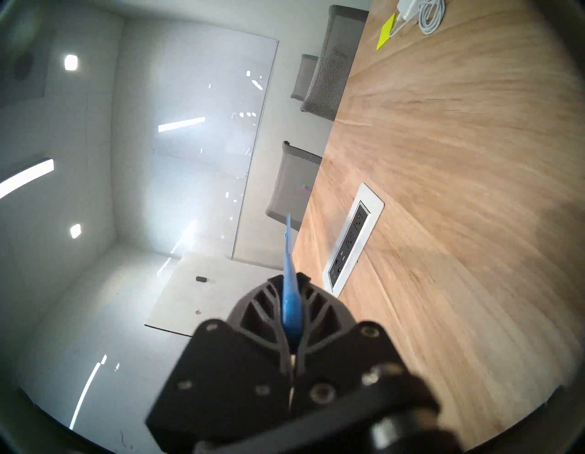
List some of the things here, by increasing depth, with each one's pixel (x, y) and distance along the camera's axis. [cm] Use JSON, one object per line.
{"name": "power outlet panel", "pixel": [366, 208], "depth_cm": 40.0}
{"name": "yellow sticky note", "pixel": [386, 29], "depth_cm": 47.3}
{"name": "gray mesh chair", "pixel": [345, 25], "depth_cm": 76.3}
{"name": "gray mesh chair", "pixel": [298, 169], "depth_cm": 108.9}
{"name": "gray mesh chair", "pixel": [307, 66], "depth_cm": 208.6}
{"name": "whiteboard", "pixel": [189, 98], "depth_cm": 234.0}

